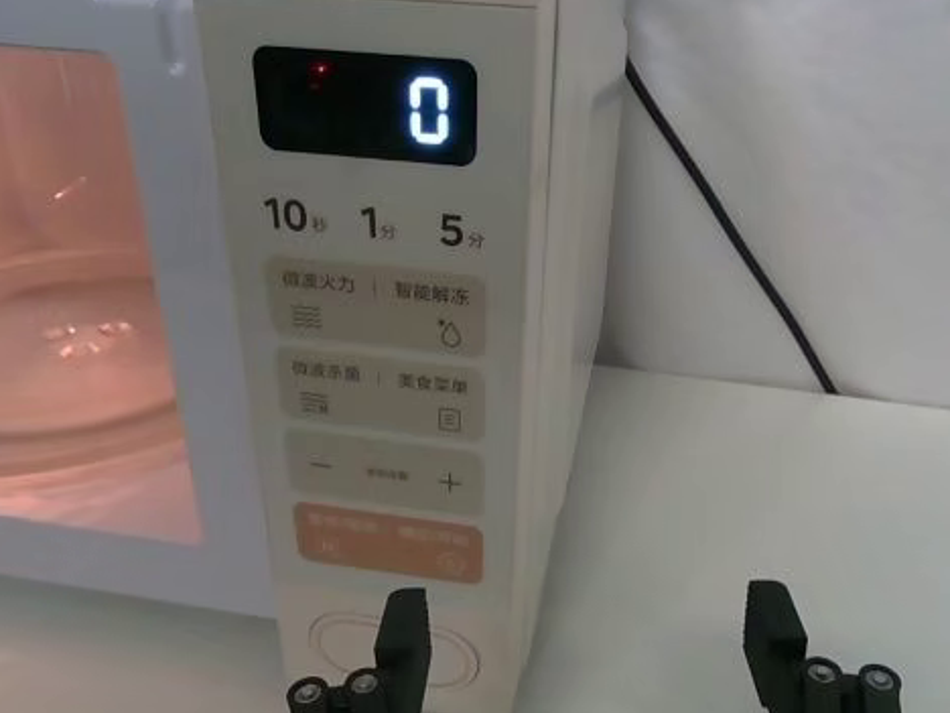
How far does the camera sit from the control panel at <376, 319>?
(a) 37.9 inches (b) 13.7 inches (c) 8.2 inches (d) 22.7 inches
c
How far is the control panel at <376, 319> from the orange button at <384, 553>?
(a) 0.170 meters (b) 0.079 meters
b
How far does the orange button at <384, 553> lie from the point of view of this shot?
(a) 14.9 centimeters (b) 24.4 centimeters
b
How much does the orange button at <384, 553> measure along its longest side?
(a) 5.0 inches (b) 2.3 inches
b
